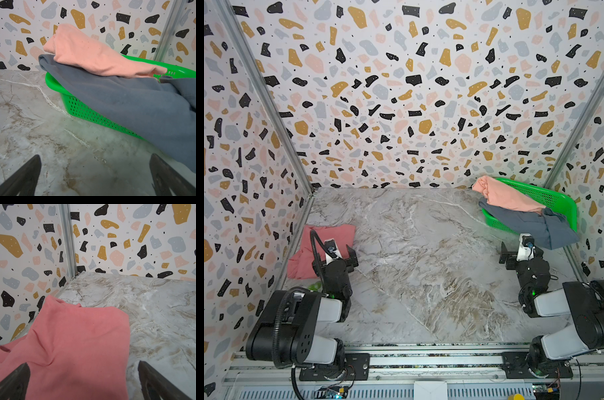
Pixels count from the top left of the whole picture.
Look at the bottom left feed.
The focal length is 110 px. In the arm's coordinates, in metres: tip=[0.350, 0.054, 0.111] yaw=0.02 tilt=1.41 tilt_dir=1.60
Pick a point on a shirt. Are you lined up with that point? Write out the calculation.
Shirt: at (73, 339)
Going straight down, the gripper lands at: (87, 397)
Error right in the picture ~ -0.021 m
Error up in the picture ~ 0.080 m
Picture right, in the arm's axes = (cos(yaw), sin(yaw)) = (cos(0.02), sin(0.02)) = (1.000, 0.020)
Picture up, in the arm's axes = (-sin(yaw), cos(yaw)) = (-0.020, 1.000)
Move = error right * picture right + error up * picture up = -0.021 * (1.000, 0.020) + 0.080 * (-0.020, 1.000) = (-0.023, 0.080) m
New position = tip + move = (0.350, 0.054) + (-0.023, 0.080) = (0.327, 0.134) m
Distance to move = sqrt((-0.023)**2 + 0.080**2) = 0.083 m
Lined up (within 0.02 m)? 0.083 >= 0.02, so no
